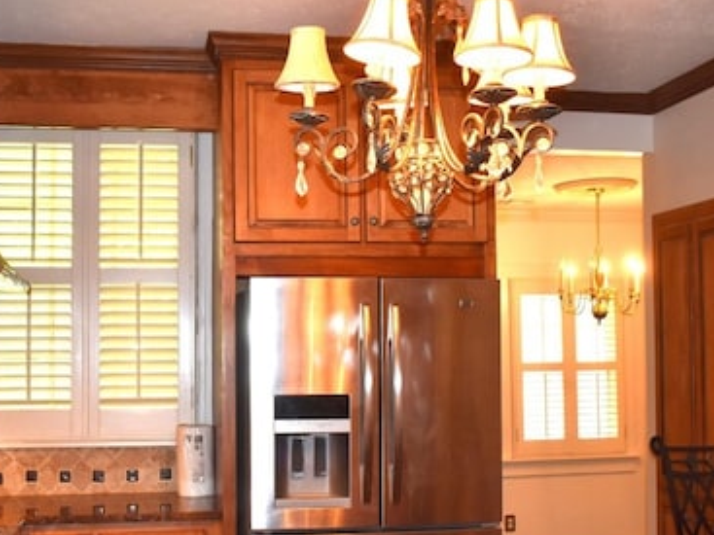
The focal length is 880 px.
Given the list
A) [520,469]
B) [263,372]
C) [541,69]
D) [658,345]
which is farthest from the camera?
[520,469]

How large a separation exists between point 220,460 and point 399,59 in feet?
5.79

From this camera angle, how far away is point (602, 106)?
3.99 m

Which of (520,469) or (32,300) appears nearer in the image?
(32,300)

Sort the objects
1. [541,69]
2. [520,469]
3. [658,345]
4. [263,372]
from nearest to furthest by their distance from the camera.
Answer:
[541,69], [263,372], [658,345], [520,469]

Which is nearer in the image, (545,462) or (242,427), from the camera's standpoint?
(242,427)

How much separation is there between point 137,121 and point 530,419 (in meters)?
4.08

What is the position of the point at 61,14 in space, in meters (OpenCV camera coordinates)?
(-0.99, -0.85, 2.96)

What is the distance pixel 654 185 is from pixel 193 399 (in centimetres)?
227

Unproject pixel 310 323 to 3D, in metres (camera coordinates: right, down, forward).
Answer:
(-0.16, 0.20, 3.02)

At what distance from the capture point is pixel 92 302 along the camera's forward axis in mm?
3449

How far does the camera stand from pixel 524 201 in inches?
249

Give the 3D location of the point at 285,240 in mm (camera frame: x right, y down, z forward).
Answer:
(-261, -97, 3176)

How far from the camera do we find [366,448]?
9.88ft

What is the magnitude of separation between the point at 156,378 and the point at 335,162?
1.13m

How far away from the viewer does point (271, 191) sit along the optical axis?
3.17m

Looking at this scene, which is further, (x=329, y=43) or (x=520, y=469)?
(x=520, y=469)

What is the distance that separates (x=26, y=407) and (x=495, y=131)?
7.48ft

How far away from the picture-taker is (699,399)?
12.1 ft

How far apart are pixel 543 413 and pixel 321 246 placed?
12.3ft

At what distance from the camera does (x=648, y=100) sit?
4.02 meters

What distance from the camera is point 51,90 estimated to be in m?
3.32

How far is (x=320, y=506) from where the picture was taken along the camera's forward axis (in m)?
2.97
